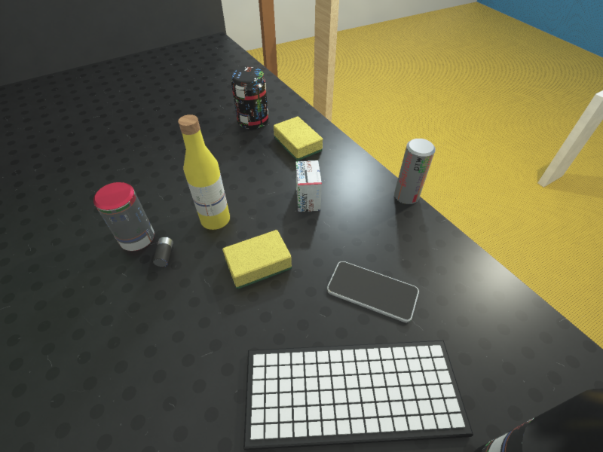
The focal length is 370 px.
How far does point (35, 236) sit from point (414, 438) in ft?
2.497

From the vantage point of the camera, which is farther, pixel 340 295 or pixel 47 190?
pixel 47 190

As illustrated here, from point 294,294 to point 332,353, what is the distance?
0.416ft

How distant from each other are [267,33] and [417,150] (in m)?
1.432

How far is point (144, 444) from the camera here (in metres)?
0.486

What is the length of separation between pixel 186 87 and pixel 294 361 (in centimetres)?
89.0

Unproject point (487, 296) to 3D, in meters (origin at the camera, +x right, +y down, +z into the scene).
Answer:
(0.319, 0.121, 0.628)

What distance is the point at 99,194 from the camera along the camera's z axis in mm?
621

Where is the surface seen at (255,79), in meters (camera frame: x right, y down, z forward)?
(-0.108, -0.343, 0.856)

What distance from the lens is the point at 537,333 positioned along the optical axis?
584 millimetres

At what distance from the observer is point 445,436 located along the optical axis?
0.479m

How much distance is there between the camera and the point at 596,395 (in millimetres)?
294

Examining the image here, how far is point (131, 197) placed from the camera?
62.1 centimetres

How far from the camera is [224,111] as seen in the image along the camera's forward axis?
100.5cm

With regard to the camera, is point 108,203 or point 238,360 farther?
point 108,203

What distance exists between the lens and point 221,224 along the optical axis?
0.725 meters

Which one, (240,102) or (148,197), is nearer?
(148,197)
